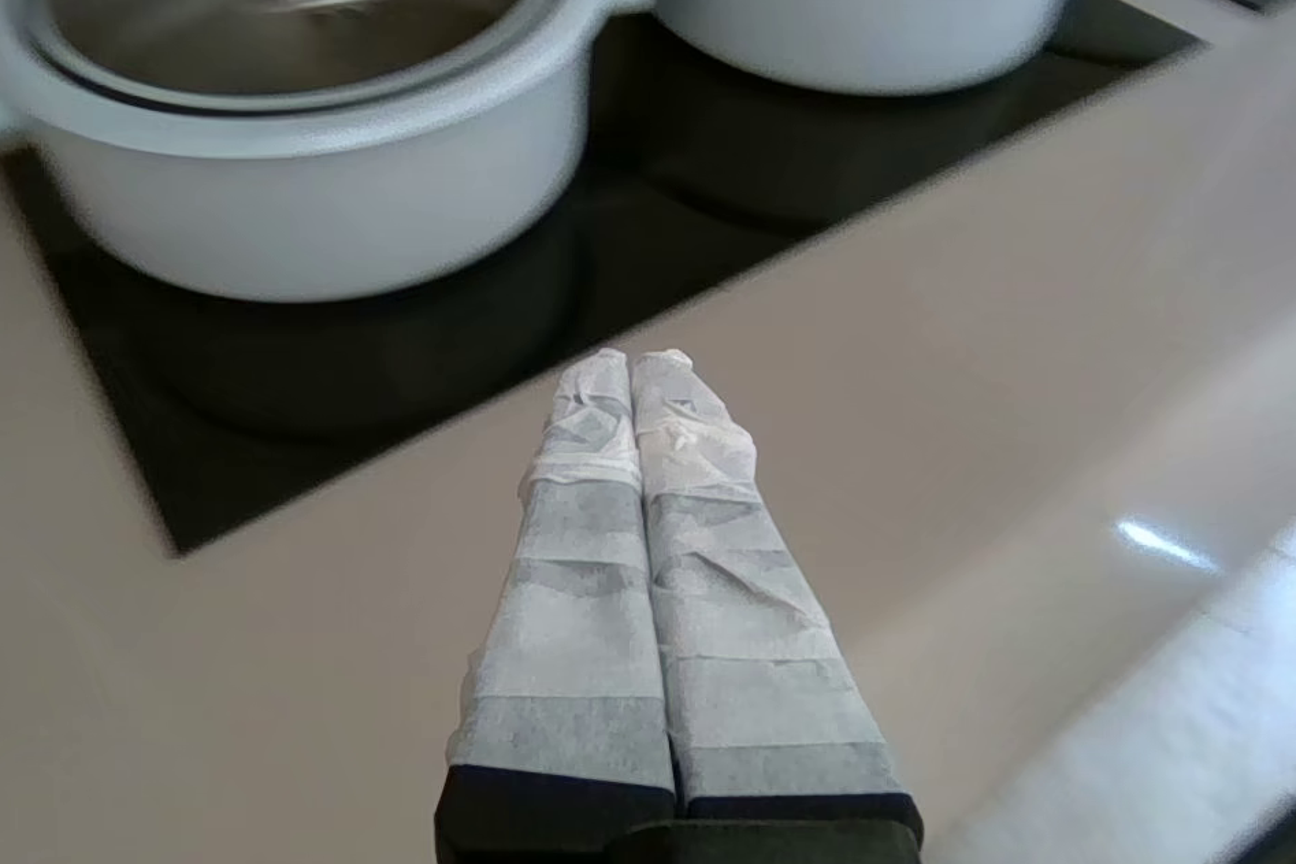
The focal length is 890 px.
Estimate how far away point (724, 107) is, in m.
0.606
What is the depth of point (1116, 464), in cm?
42.9
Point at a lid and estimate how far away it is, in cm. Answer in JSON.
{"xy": [215, 22], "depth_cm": 61.0}
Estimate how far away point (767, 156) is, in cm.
57.6
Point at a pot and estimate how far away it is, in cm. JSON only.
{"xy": [865, 11], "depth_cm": 57.2}
